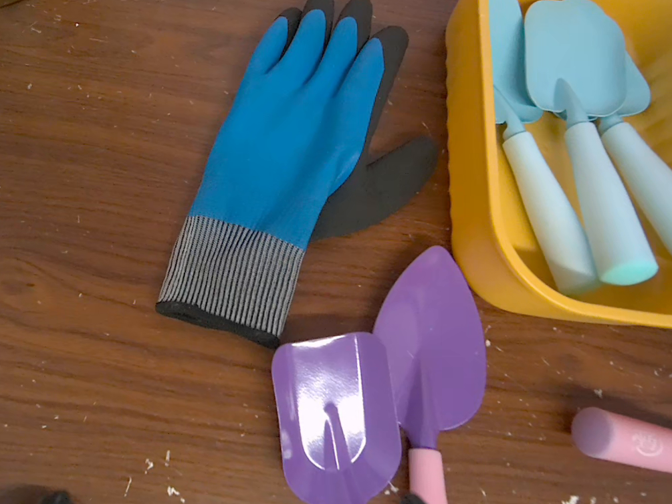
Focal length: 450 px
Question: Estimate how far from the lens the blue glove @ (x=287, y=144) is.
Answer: 11.6 in

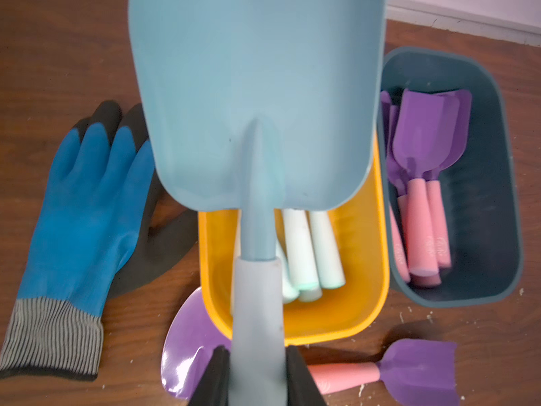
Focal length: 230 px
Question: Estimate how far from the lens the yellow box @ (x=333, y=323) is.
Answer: 7.8 in

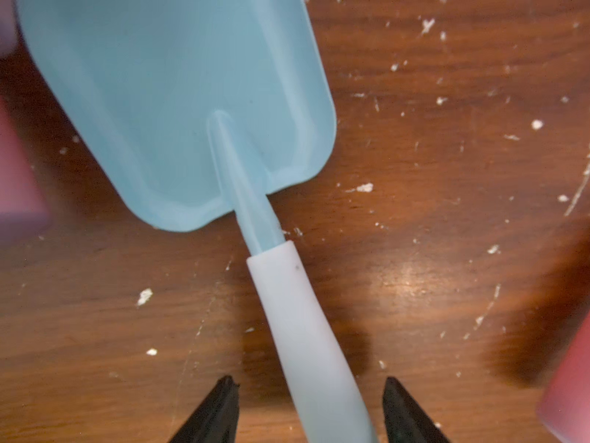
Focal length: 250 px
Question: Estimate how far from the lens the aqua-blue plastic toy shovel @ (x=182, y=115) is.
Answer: 3.5 in

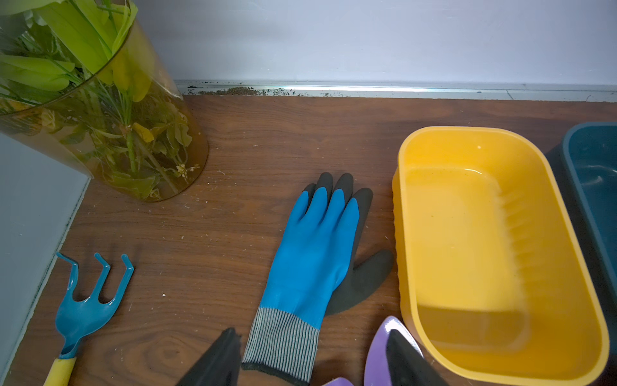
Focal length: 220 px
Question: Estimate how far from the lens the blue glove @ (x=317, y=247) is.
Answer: 10.6 in

